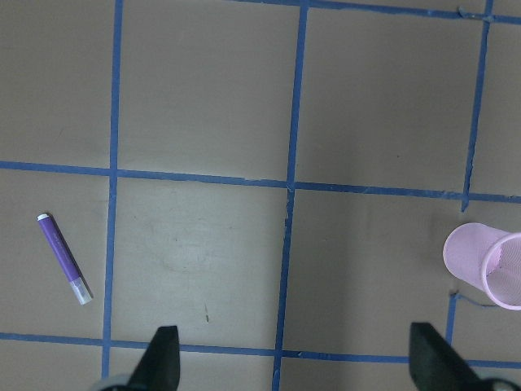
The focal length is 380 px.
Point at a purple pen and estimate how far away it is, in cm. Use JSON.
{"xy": [47, 226], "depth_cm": 50.6}
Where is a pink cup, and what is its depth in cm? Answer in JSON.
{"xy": [482, 254], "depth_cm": 43.4}
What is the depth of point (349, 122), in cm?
50.7
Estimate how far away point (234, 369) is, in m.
0.54
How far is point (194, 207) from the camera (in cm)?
51.4
